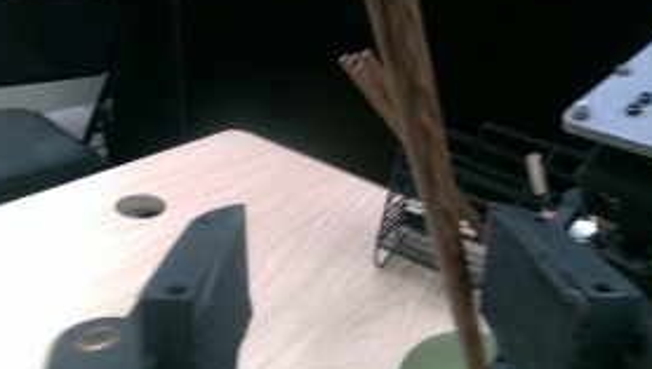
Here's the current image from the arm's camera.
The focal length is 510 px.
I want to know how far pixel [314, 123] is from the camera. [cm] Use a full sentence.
The estimated depth of pixel [314, 123] from the camera is 134.0 cm.
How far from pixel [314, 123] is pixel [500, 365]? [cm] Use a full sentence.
A string stretched from pixel [500, 365] to pixel [314, 123] would measure 118.8 cm.
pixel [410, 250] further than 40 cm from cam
Yes.
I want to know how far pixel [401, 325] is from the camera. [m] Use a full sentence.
The distance between the lens and pixel [401, 325] is 0.429 m.
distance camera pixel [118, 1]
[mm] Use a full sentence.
In camera coordinates, pixel [118, 1] has a depth of 1378 mm.
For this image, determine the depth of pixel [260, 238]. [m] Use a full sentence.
Pixel [260, 238] sits 0.508 m from the camera.
